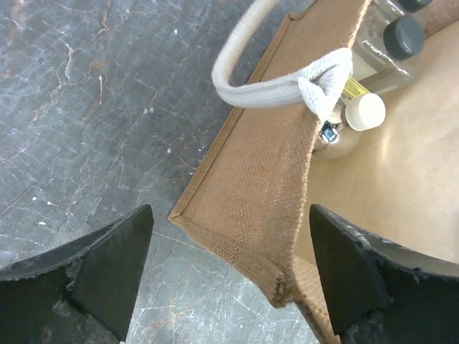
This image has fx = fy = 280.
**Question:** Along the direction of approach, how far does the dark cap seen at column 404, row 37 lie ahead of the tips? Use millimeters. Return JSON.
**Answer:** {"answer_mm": 157}

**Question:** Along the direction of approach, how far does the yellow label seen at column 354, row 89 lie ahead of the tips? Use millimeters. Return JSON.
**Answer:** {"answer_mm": 171}

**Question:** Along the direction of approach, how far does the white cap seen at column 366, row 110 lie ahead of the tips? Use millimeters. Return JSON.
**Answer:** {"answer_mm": 109}

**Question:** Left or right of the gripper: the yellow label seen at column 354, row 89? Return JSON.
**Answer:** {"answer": "right"}

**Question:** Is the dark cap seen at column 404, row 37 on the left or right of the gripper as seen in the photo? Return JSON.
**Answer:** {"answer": "right"}

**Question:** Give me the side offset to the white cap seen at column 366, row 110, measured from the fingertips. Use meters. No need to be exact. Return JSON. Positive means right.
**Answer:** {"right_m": 0.12}

